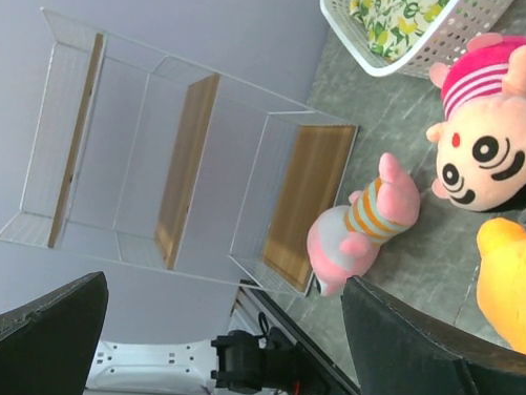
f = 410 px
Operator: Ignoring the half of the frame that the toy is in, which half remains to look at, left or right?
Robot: Left
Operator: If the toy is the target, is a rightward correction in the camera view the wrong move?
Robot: No
